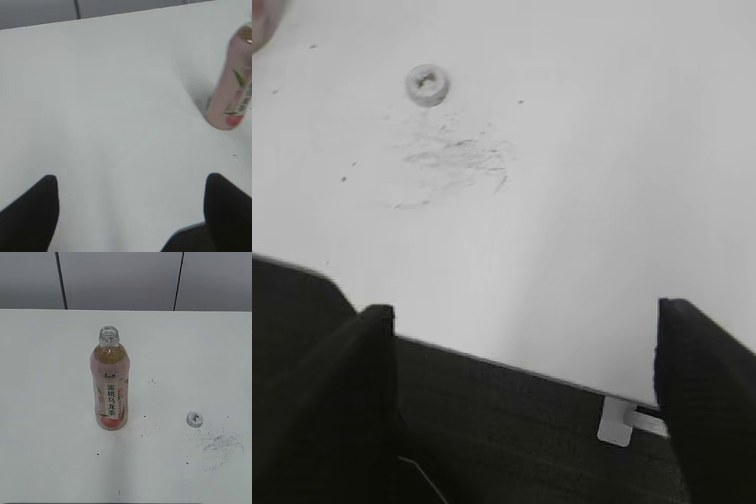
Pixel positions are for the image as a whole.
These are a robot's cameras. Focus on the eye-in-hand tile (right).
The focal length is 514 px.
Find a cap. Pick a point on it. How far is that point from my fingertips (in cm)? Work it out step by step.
Where the fingertips would meet: pixel (529, 341), depth ≈ 12.1 cm
Cap: pixel (425, 85), depth ≈ 37.9 cm
Ahead = object depth - fingertip depth = 37.9 - 12.1 = 25.8 cm
Right of the fingertips ≈ -7.9 cm
Down from the fingertips ≈ -13.3 cm
Total distance = √(ahead² + right² + down²) = √(25.8² + (-7.9)² + (-13.3)²) = 30.1 cm
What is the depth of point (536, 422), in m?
1.108
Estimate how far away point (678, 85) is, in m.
0.399
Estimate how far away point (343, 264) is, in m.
0.337
